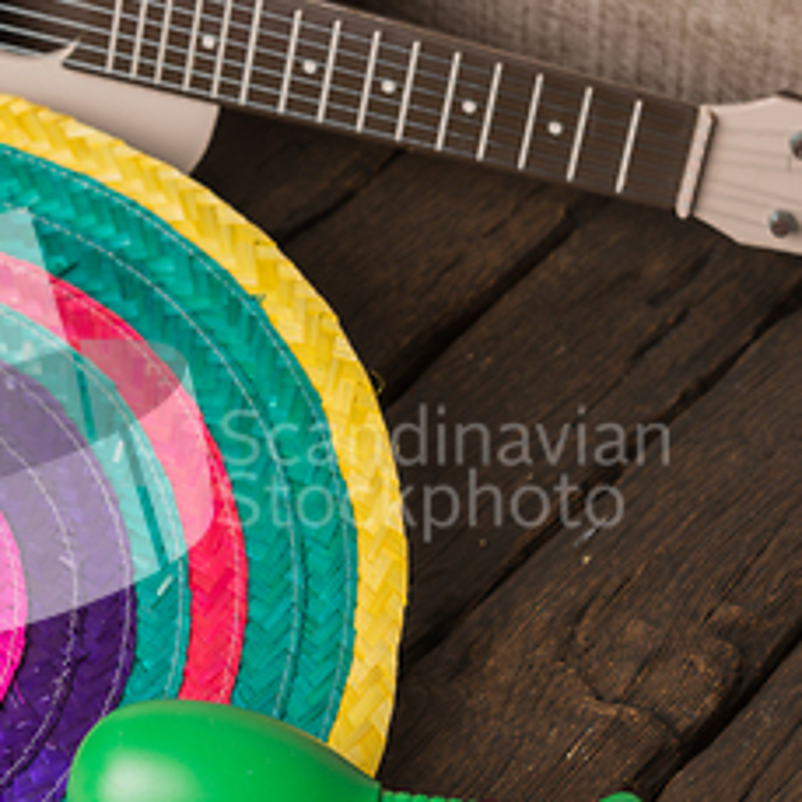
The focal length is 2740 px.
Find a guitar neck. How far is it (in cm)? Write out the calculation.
Location: (376, 82)
Opposite edges: (82, 5), (691, 159)
Size in the image = √((691 − 82)² + (159 − 5)²) = 628 px
Real size ≈ 26.0 cm
Depth = focal length × real size / size in the image = 2740 × 26.0 / 628 = 113.4 cm
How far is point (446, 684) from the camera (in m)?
0.974
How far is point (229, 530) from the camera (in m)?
0.980
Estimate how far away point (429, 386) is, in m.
1.090
